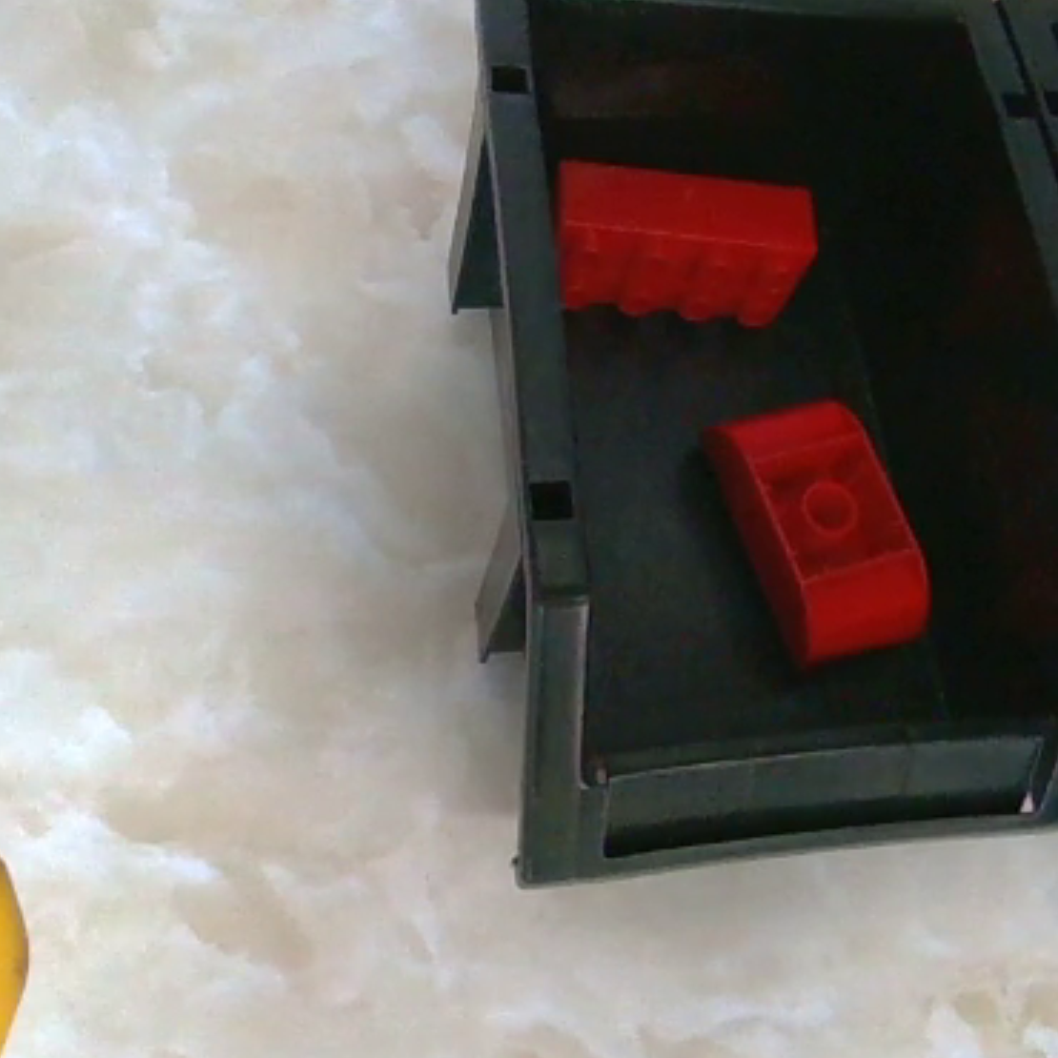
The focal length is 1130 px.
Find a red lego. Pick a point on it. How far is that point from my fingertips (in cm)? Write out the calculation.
Where the fingertips would meet: at (579, 914), depth ≈ 9.4 cm
Red lego: at (699, 250), depth ≈ 27.1 cm
Ahead = object depth - fingertip depth = 27.1 - 9.4 = 17.7 cm
Right of the fingertips ≈ 3.0 cm
Down from the fingertips ≈ -9.5 cm
Total distance = √(ahead² + right² + down²) = √(17.7² + 3.0² + (-9.5)²) = 20.3 cm
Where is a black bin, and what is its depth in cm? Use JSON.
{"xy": [1025, 610], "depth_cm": 23.8}
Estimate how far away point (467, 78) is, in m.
0.322
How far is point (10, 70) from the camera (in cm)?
29.6
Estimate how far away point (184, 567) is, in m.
0.250
